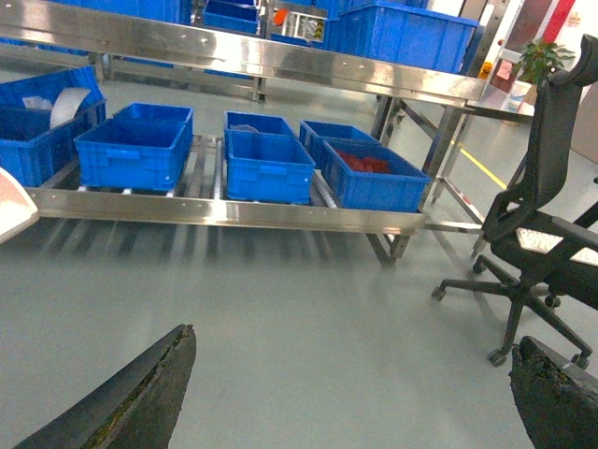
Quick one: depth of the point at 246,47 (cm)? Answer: Looks like 104.5 cm.
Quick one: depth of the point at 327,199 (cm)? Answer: Looks like 155.0 cm.
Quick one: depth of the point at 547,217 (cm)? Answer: Looks like 131.2 cm.
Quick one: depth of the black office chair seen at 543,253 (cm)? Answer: Looks like 137.4 cm.
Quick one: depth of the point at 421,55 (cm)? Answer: Looks like 121.6 cm.
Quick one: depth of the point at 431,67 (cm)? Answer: Looks like 123.8 cm.
